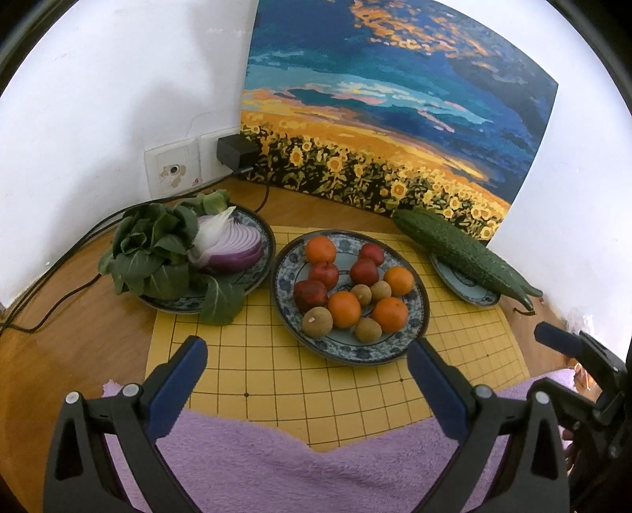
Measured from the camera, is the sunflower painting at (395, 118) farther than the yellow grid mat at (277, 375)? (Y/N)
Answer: Y
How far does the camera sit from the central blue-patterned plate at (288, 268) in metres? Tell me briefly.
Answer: Close to 0.26m.
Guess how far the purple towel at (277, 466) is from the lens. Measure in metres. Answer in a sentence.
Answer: It's about 0.13m away.
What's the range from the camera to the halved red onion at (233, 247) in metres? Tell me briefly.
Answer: Around 0.21m.
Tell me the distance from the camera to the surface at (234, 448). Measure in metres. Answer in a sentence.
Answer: Its depth is about 0.13m.
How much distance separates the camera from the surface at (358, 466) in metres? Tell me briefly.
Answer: 0.13m from the camera.
